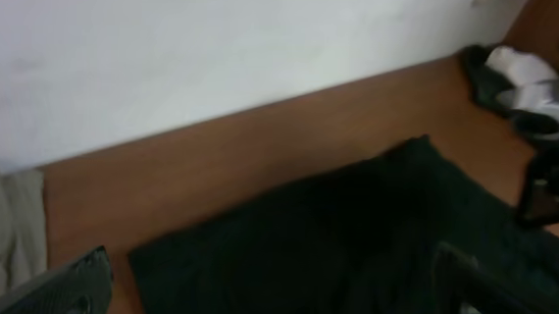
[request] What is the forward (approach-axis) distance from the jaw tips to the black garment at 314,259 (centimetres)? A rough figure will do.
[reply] 25 cm
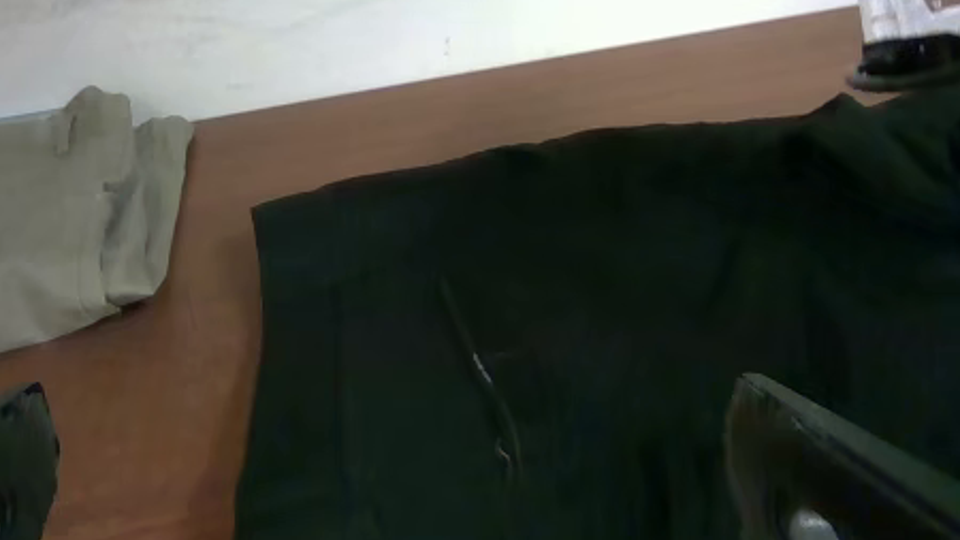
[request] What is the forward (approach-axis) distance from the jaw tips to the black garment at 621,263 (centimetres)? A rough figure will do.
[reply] 24 cm
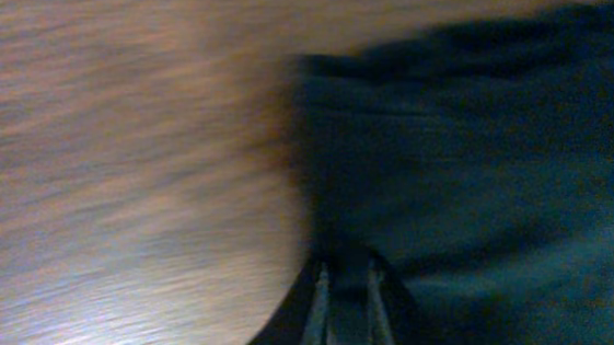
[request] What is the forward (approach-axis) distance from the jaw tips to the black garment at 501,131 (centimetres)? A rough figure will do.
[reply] 5 cm
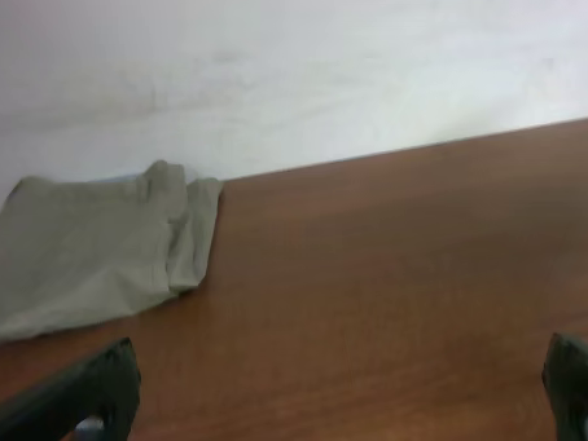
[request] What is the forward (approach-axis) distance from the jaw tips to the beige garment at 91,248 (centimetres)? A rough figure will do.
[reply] 30 cm
